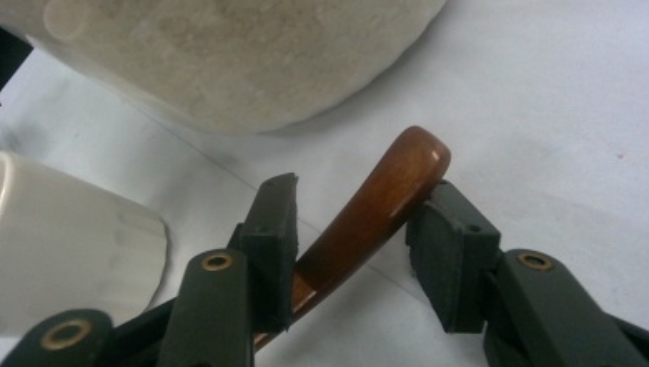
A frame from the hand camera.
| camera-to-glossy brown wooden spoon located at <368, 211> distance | 8.8 centimetres |
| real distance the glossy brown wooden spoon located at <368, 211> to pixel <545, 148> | 5.9 centimetres |
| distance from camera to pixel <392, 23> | 11.2 centimetres |
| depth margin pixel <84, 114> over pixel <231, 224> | 13.0 centimetres |
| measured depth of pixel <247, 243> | 7.2 centimetres |
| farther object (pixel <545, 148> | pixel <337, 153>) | pixel <337, 153> |
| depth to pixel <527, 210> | 10.2 centimetres |
